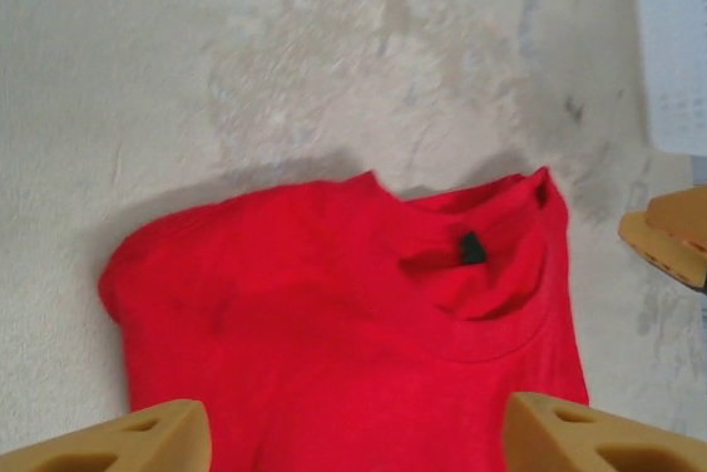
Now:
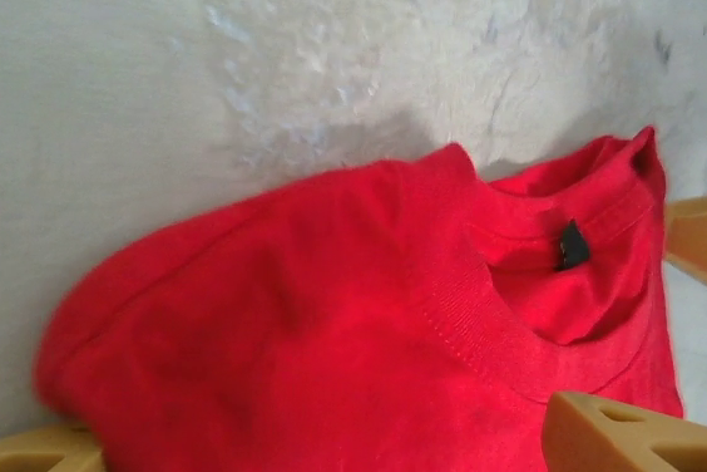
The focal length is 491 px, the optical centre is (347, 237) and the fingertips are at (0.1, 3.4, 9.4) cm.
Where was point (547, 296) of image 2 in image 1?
[447, 283]
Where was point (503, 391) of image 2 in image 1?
[407, 343]
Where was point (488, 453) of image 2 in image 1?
[393, 383]
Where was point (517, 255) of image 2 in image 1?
[426, 252]
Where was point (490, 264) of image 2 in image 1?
[402, 256]
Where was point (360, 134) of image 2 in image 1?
[308, 163]
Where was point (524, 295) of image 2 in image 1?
[428, 281]
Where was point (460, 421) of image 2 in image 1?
[371, 355]
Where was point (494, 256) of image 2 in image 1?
[407, 251]
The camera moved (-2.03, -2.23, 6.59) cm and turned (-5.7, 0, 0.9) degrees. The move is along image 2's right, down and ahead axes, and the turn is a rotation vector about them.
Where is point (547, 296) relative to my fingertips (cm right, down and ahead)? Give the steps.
Same point in image 1: (447, 283)
Lens distortion: small
Without the rotation = (447, 283) rotated by (5.7, 0, -0.9) degrees = (447, 232)
Parallax in x = 447 - 547 = -100 px
Pixels from centre = 447 - 347 = 100 px
Depth = (focal length * move right - pixels from centre * move ahead) / parallax = (491 * (-2.03) - 100 * 6.59) / (-100) = (-996.73 - 659) / (-100) = -1655.73 / (-100) = 16.6 cm
Right of the camera = (x - centre x) * depth / focal length = (547 - 347) * 16.6 / 491 = 6.8 cm
Down from the camera = (y - centre y) * depth / focal length = (296 - 237) * 16.6 / 491 = 2.0 cm
From the fingertips = (right, down, depth) - fingertips = (6.8, 2.0, 16.6) - (0.1, 3.4, 9.4) = (6.7, -1.4, 7.2) cm
Would closing now pinch that exact spot? no
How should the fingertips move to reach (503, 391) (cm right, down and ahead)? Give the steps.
Same point in image 1: (407, 343)
Lens distortion: small
Without the rotation = (407, 343) rotated by (5.7, 0, -0.9) degrees = (407, 292)
Parallax in y = 292 - 391 = -99 px
Pixels from centre = 292 - 237 = 55 px
Depth = (focal length * move down - pixels from centre * move ahead) / parallax = (491 * (-2.23) - 55 * 6.59) / (-99) = (-1094.93 - 362.45) / (-99) = -1457.38 / (-99) = 14.7 cm
Right of the camera = (x - centre x) * depth / focal length = (503 - 347) * 14.7 / 491 = 4.7 cm
Down from the camera = (y - centre y) * depth / focal length = (391 - 237) * 14.7 / 491 = 4.6 cm
From the fingertips = (right, down, depth) - fingertips = (4.7, 4.6, 14.7) - (0.1, 3.4, 9.4) = (4.6, 1.2, 5.3) cm
Would closing now pinch that exact spot? no
